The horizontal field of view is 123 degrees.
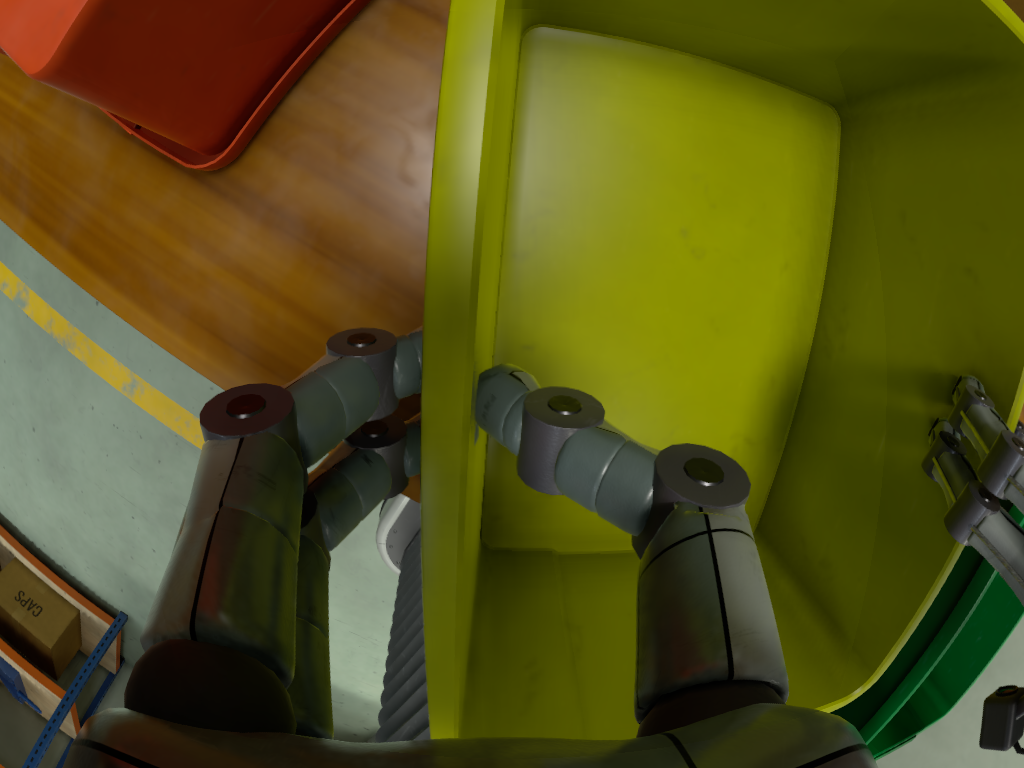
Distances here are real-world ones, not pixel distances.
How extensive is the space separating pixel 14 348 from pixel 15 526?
902 mm

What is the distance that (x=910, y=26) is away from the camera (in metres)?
0.103

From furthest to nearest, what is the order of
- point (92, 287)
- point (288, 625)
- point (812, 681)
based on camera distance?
point (92, 287) > point (812, 681) > point (288, 625)

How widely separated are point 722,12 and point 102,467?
1812 millimetres

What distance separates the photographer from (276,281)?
246mm

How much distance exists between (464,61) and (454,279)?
0.140 feet

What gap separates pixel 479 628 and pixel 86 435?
163.5 cm

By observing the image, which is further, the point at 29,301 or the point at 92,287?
the point at 29,301

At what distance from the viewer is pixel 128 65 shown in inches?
4.34

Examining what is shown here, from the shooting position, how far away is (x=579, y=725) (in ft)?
0.580

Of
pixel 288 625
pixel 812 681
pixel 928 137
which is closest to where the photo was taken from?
pixel 288 625

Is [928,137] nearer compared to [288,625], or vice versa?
[288,625]

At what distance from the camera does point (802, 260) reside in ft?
0.774

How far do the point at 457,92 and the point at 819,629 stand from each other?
0.311m

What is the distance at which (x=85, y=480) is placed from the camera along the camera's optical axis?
116.1 cm

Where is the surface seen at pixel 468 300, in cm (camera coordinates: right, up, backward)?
(-0.8, 1.6, -9.0)

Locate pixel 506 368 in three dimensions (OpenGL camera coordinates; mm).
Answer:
(-1, 4, -119)

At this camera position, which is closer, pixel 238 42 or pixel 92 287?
pixel 238 42

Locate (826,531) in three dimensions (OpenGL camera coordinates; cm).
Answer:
(18.5, -8.7, -23.0)

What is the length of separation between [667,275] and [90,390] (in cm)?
161.9

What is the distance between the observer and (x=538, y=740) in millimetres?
35

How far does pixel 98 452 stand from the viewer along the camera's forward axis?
113.5cm

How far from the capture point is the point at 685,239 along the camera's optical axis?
0.228m
